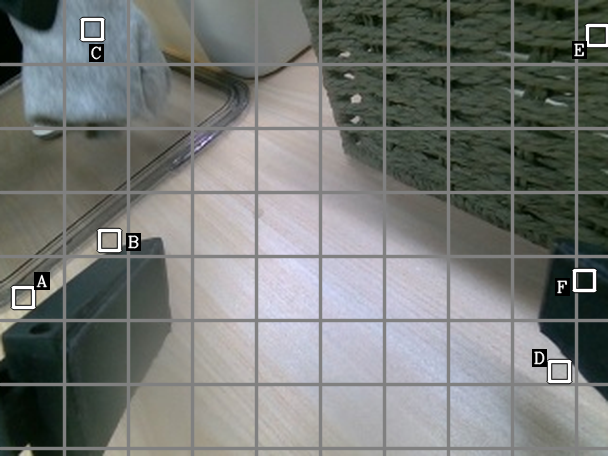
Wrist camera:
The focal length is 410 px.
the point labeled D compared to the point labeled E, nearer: The point labeled E
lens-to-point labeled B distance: 22 centimetres
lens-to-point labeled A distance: 21 centimetres
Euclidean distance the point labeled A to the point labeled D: 24 centimetres
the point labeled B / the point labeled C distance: 10 centimetres
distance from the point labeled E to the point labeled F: 5 centimetres
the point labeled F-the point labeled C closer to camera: The point labeled F
